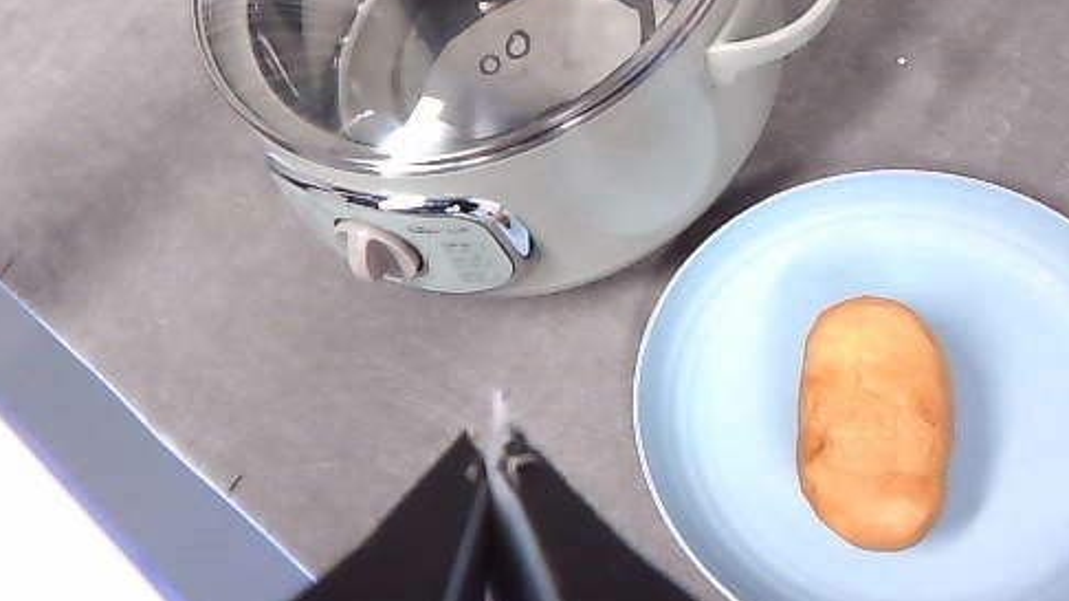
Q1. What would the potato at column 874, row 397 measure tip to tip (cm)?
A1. 9.0 cm end to end.

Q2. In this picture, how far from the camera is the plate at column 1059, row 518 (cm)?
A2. Maybe 36.6 cm.

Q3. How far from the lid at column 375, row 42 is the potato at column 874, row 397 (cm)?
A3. ~28.9 cm

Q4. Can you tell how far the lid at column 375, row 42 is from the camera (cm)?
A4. The depth is 49.7 cm.

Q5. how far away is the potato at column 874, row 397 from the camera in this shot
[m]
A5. Roughly 0.352 m from the viewpoint.

